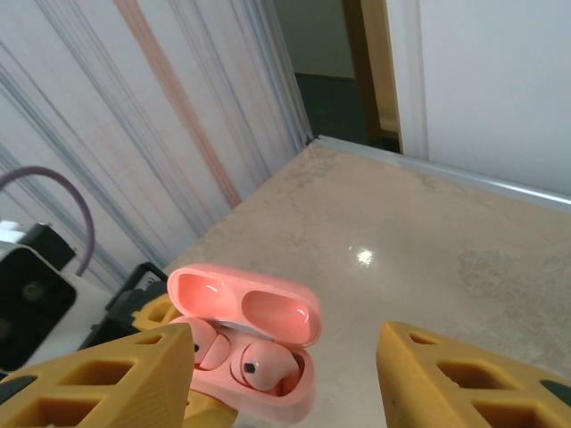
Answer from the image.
For the arm to point straight at the case near (268, 402), its up/down shift in the gripper's own frame is 32 mm down.
The case near (268, 402) has a depth from the camera of 112 mm.
